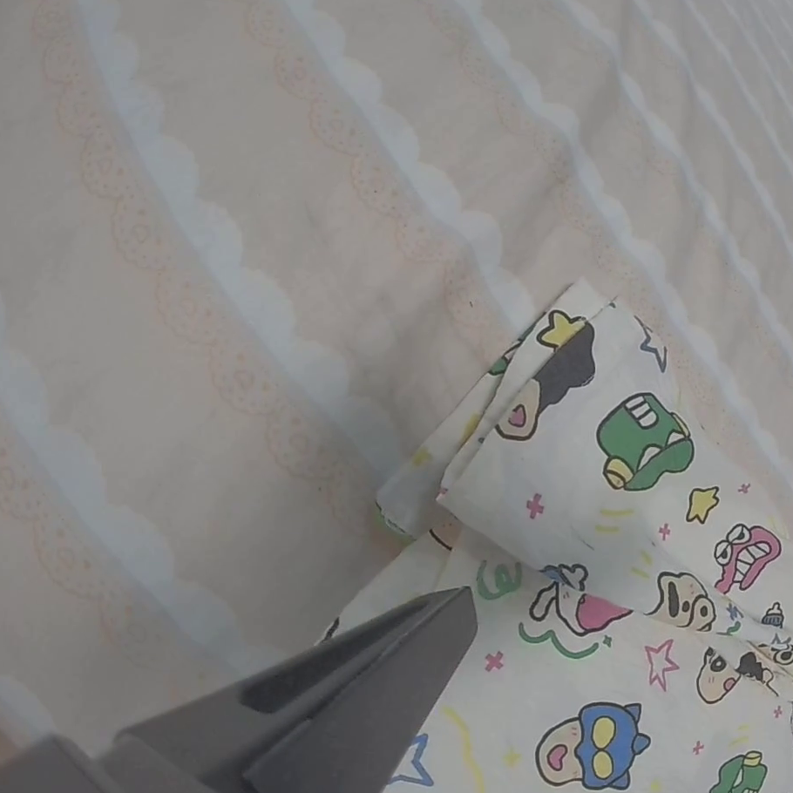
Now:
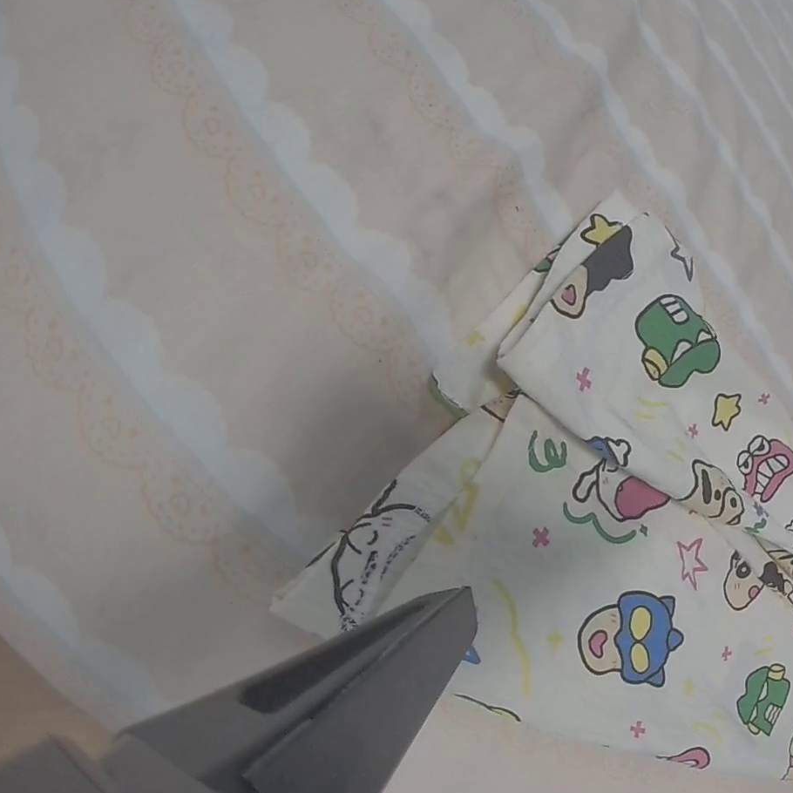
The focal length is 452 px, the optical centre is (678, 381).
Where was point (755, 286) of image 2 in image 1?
[740, 360]
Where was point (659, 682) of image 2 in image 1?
[623, 785]
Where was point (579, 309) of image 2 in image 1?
[529, 430]
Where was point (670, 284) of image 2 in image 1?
[639, 381]
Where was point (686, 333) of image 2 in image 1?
[654, 437]
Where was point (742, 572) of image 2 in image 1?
[717, 666]
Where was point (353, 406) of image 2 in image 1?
[295, 536]
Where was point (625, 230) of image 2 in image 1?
[587, 328]
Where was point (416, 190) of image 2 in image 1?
[356, 293]
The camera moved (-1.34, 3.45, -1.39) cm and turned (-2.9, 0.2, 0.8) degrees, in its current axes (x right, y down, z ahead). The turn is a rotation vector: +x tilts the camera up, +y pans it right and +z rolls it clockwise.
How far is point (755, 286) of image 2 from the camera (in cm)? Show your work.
Same point in image 1: (740, 360)
Lens distortion: small
Corrected for the turn = (740, 360) rotated by (2.9, -0.2, -0.8) degrees = (738, 336)
Shift in y = 336 − 286 = 50 px
Pixels from centre = 336 − 381 = -45 px
Depth = (focal length × move down − pixels from centre × move ahead) / shift = (452 × 3.45 − (-45) × (-1.39)) / 50 = (1559.4 − 62.55) / 50 = 1496.85 / 50 = 29.9 cm
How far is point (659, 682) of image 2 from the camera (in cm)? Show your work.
Same point in image 1: (623, 785)
Lens distortion: too large to triangulate
Estimated depth ≈ 17.6 cm
